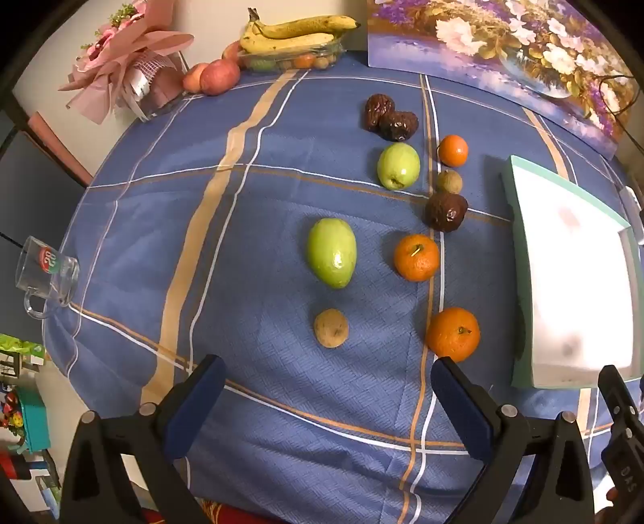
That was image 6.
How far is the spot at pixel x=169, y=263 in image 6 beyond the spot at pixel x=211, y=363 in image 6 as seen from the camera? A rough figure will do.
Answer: 12 centimetres
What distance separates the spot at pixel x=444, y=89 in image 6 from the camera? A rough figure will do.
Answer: 26 centimetres
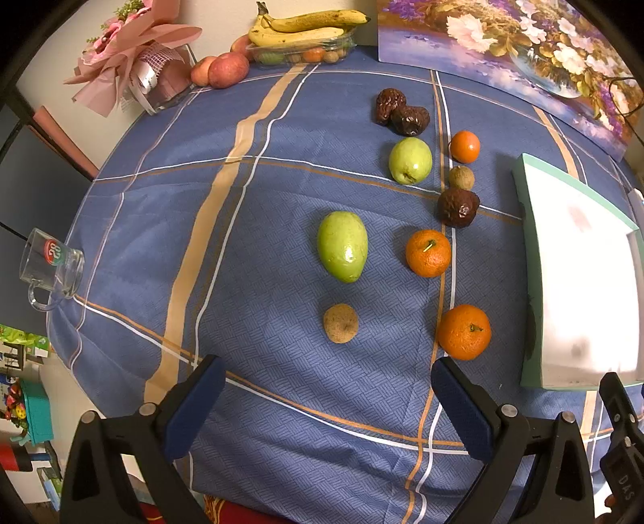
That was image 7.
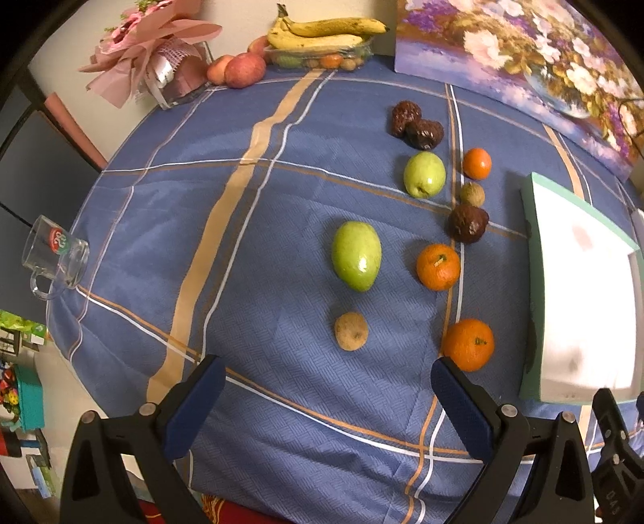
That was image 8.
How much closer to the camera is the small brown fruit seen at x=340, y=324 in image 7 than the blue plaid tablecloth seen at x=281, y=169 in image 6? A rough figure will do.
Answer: 7 centimetres
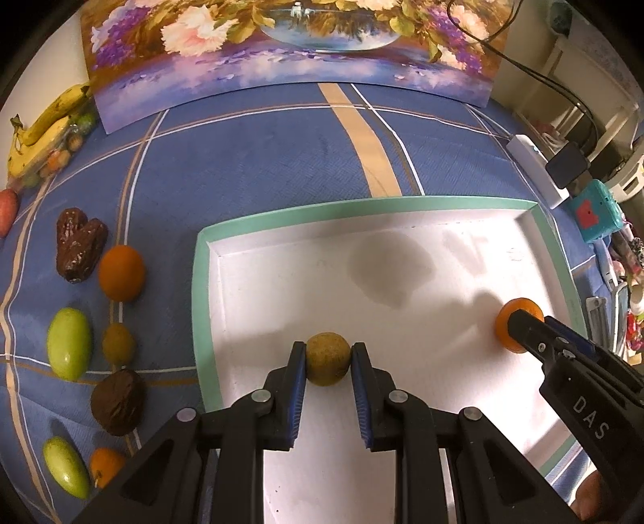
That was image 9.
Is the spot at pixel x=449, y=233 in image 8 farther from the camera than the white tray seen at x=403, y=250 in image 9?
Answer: yep
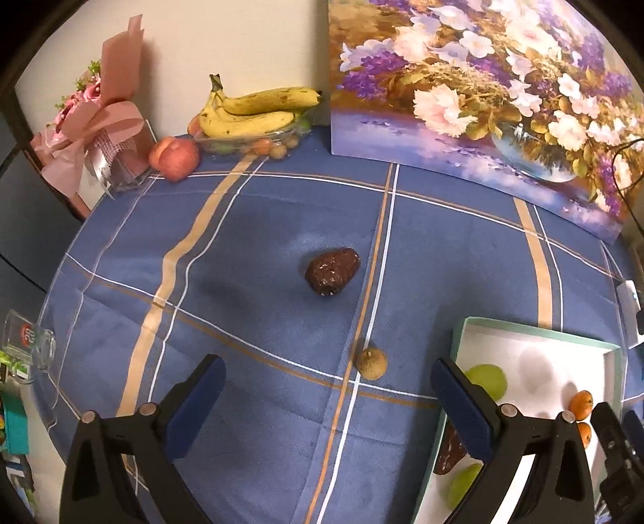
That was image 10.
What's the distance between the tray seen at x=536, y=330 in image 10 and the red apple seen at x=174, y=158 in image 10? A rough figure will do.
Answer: 53 centimetres
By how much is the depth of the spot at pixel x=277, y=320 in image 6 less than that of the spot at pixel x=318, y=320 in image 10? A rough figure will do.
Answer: 3 centimetres
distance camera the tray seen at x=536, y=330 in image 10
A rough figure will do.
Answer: 17 centimetres
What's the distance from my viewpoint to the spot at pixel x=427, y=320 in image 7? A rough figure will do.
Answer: 17 centimetres
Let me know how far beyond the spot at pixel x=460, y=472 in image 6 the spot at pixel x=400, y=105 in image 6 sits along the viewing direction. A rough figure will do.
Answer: 12 centimetres
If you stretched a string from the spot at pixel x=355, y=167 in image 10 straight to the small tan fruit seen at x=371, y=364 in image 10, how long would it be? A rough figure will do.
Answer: 26 centimetres
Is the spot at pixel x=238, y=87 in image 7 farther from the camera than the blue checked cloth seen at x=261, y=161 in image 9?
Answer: yep
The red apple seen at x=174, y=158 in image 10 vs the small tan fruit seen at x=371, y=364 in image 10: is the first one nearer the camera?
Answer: nope
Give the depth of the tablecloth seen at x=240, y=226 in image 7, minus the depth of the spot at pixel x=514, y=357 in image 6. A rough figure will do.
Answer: 6 centimetres
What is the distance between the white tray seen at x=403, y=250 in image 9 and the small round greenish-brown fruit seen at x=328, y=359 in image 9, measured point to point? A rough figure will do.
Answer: 9 centimetres
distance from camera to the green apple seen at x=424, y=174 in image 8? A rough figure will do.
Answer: 18 centimetres
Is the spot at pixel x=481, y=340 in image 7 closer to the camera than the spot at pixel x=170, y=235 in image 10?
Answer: yep
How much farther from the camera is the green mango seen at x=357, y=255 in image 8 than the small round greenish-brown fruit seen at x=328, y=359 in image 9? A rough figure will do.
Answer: 6 centimetres
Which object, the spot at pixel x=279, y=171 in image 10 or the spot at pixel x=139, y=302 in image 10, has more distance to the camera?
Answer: the spot at pixel x=279, y=171 in image 10
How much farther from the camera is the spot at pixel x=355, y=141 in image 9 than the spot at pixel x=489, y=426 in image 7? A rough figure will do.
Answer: 13 centimetres
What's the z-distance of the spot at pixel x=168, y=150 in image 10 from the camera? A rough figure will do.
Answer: 31 centimetres
